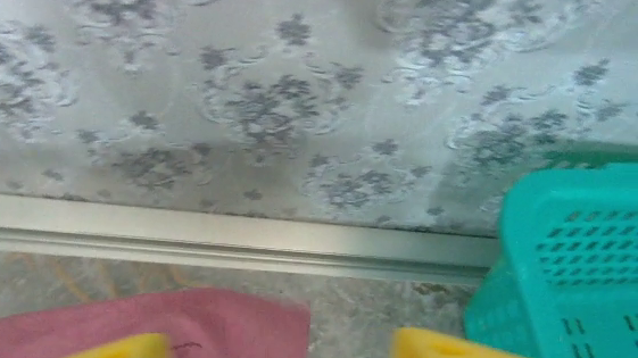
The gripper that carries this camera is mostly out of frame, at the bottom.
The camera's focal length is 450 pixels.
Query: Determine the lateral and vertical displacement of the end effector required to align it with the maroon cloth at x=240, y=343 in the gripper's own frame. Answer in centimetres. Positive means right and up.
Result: [-2.0, -11.0]
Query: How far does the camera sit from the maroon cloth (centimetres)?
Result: 24.2
